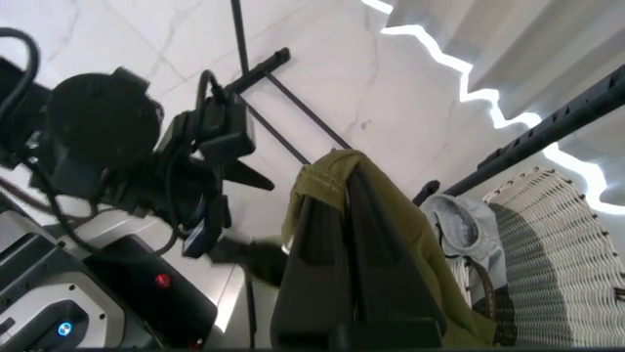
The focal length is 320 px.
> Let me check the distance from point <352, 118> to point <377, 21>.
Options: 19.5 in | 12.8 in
19.5 in
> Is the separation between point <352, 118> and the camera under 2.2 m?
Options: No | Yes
Yes
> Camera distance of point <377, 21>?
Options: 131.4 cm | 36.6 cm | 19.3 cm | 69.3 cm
131.4 cm
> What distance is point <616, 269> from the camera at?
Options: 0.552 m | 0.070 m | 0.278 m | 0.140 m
0.552 m
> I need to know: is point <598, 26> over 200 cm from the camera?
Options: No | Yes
No
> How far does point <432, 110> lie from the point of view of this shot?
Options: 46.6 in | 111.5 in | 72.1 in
46.6 in
